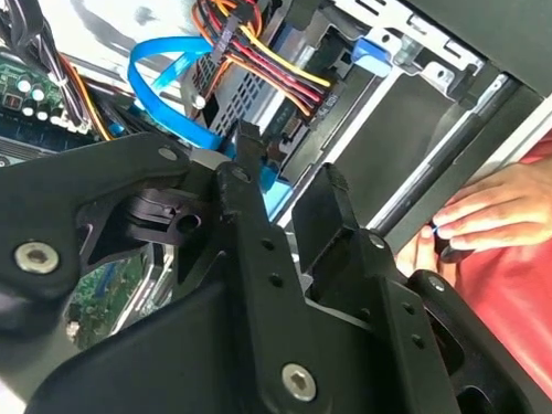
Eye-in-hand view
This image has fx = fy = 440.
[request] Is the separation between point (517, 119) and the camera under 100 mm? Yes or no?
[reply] No
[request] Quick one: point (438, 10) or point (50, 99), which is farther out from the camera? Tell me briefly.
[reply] Farther: point (50, 99)
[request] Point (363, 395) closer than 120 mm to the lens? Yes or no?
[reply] Yes
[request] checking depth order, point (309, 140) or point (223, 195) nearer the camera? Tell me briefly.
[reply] Point (223, 195) is nearer the lens.
